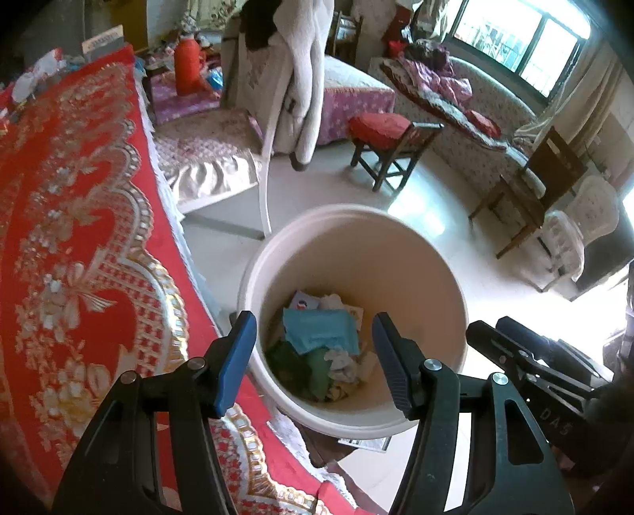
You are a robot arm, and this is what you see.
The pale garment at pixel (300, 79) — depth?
43.6 centimetres.

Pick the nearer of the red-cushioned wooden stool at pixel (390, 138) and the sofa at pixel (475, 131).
The red-cushioned wooden stool.

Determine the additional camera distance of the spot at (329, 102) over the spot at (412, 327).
84.0 centimetres.

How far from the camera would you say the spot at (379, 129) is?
107.8 centimetres.

